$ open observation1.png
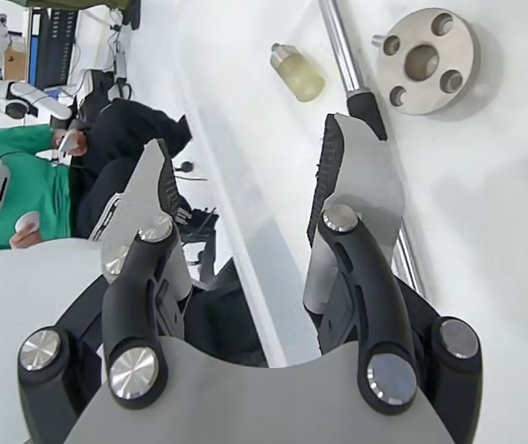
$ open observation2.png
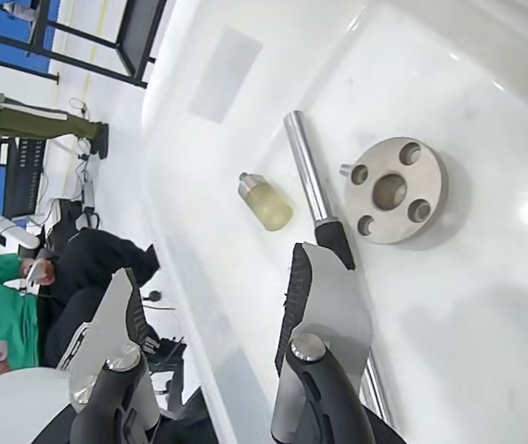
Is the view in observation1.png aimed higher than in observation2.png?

No

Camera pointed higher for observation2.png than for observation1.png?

Yes

